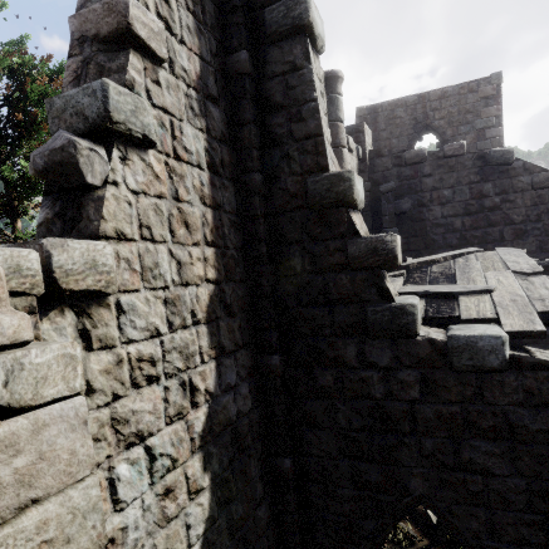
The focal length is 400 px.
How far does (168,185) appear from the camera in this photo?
4501 millimetres

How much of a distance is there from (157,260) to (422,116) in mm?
18259

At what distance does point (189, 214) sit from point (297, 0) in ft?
11.3

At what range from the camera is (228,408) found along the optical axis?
5.07 metres

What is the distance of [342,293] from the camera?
229 inches

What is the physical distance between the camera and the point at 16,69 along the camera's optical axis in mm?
10728

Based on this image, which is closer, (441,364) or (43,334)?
(43,334)

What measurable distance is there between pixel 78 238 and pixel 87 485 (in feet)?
7.03

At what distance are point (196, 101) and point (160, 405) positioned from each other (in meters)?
3.69

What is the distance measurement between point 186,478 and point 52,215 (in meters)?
2.96

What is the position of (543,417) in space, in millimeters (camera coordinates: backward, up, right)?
(-4857, -1782, 3316)

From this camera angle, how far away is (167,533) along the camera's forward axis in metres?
3.73

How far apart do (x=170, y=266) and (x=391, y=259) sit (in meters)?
2.95

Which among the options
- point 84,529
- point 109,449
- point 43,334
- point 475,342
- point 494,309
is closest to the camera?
point 84,529

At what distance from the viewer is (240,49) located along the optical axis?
608 cm

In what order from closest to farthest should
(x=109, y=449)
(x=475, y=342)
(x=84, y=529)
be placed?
(x=84, y=529) → (x=109, y=449) → (x=475, y=342)

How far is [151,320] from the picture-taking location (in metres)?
3.94

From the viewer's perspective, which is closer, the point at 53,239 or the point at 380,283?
the point at 53,239

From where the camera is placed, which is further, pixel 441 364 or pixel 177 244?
pixel 441 364

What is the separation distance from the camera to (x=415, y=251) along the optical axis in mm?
14186

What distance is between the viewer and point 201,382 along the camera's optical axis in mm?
4595

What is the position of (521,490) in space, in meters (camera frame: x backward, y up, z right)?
(-4.95, -2.79, 3.19)

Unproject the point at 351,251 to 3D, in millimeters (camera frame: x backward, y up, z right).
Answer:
(-5751, 287, 1067)
